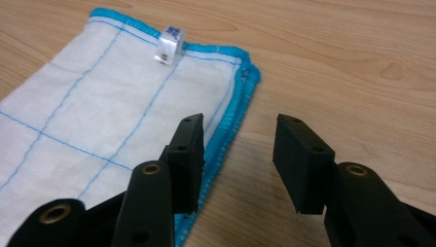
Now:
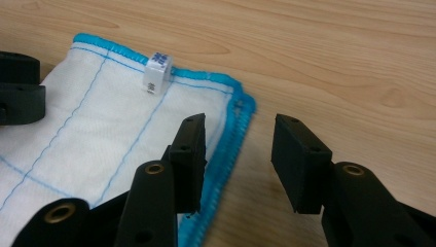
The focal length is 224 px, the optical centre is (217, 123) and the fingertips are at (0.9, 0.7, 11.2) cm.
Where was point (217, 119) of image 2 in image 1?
[225, 88]
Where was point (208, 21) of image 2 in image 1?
[217, 1]
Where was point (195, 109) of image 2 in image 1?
[205, 78]
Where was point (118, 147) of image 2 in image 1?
[133, 110]
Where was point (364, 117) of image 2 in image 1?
[363, 88]
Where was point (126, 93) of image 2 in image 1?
[140, 62]
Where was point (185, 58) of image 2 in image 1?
[195, 34]
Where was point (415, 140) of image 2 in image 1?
[412, 109]
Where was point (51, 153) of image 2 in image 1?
[65, 112]
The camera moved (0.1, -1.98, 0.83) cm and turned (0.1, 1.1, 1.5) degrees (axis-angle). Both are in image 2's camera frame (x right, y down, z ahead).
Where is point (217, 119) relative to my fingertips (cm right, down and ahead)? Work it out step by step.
Match in image 1: (225, 88)
Lens distortion: small
Without the rotation = (225, 88) rotated by (-0.1, -1.1, -1.5) degrees = (220, 88)
Disparity in y = 88 - 119 = -31 px
Pixels from centre = 88 - 123 = -35 px
Depth = (focal length × move down - pixels from centre × move ahead) / disparity = (224 × (-1.98) - (-35) × 0.83) / (-31) = (-443.52 - (-29.05)) / (-31) = -414.47 / (-31) = 13.4 cm
Right of the camera = (x - centre x) × depth / focal length = (217 - 217) × 13.4 / 224 = 0.0 cm
Down from the camera = (y - centre y) × depth / focal length = (119 - 123) × 13.4 / 224 = -0.2 cm
Offset = (right, down, depth) - fingertips = (0.0, -0.2, 13.4) - (0.9, 0.7, 11.2) = (-0.9, -0.9, 2.2) cm
Between the fingers? no
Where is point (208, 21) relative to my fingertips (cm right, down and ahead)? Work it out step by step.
Match in image 1: (217, 1)
Lens distortion: small
Without the rotation = (217, 1) rotated by (-0.1, -1.1, -1.5) degrees = (210, 2)
Disparity in y = 2 - 21 = -19 px
Pixels from centre = 2 - 123 = -121 px
Depth = (focal length × move down - pixels from centre × move ahead) / disparity = (224 × (-1.98) - (-121) × 0.83) / (-19) = (-443.52 - (-100.43)) / (-19) = -343.09 / (-19) = 18.1 cm
Right of the camera = (x - centre x) × depth / focal length = (208 - 217) × 18.1 / 224 = -0.7 cm
Down from the camera = (y - centre y) × depth / focal length = (21 - 123) × 18.1 / 224 = -8.2 cm
Offset = (right, down, depth) - fingertips = (-0.7, -8.2, 18.1) - (0.9, 0.7, 11.2) = (-1.6, -8.9, 6.9) cm
Between the fingers? no
